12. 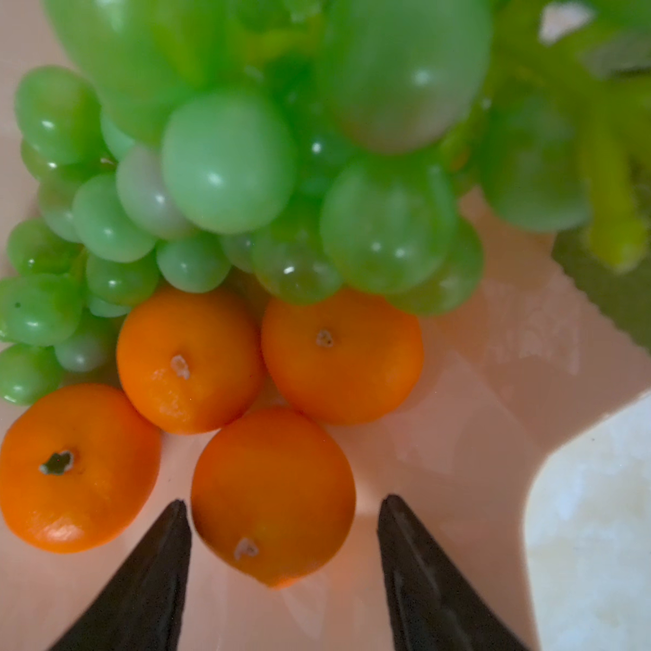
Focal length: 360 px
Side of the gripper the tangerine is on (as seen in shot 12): left
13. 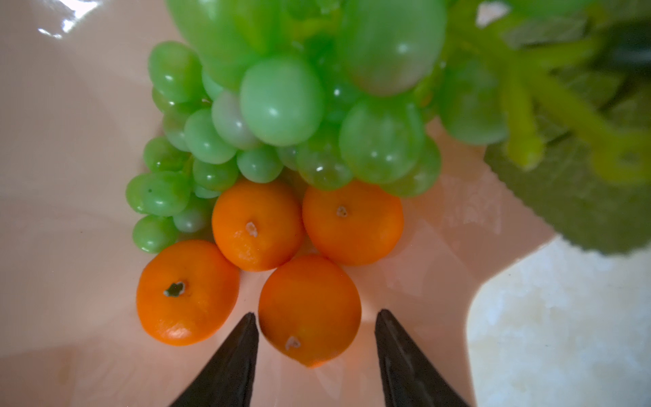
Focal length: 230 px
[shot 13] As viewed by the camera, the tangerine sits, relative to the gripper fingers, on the left.
